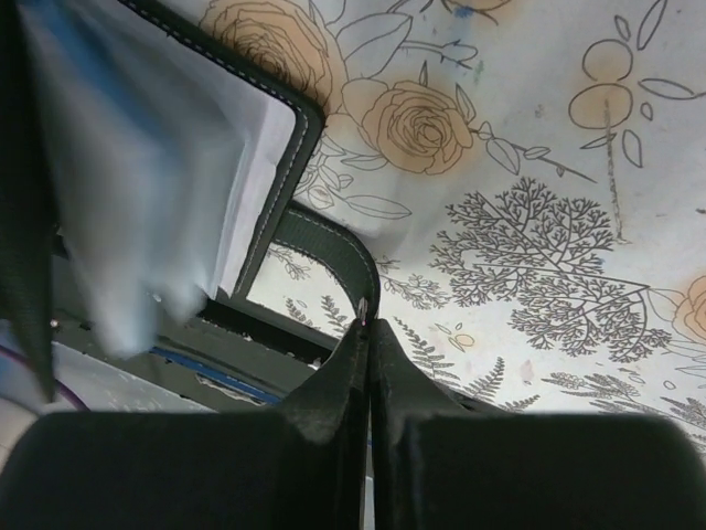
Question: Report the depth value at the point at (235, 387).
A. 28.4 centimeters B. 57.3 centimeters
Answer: A. 28.4 centimeters

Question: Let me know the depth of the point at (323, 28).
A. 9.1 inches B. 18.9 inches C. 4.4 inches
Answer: C. 4.4 inches

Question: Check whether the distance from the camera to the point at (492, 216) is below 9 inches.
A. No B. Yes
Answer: B. Yes

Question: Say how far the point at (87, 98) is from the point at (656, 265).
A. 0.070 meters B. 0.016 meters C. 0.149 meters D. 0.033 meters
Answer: C. 0.149 meters

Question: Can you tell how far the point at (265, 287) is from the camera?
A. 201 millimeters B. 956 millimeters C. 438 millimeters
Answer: A. 201 millimeters

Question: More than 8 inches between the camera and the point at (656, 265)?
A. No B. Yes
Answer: A. No

